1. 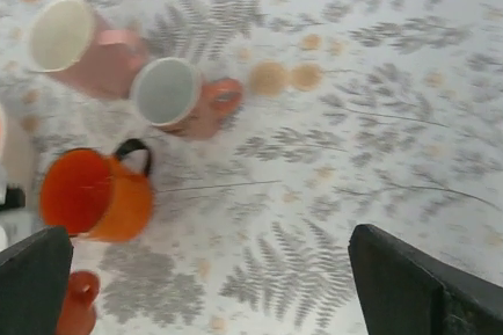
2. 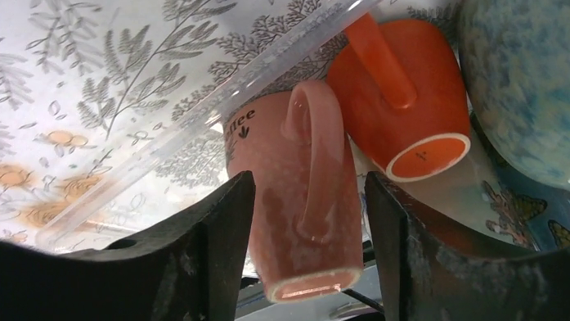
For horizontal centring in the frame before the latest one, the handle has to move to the right.
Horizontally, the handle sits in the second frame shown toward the right.
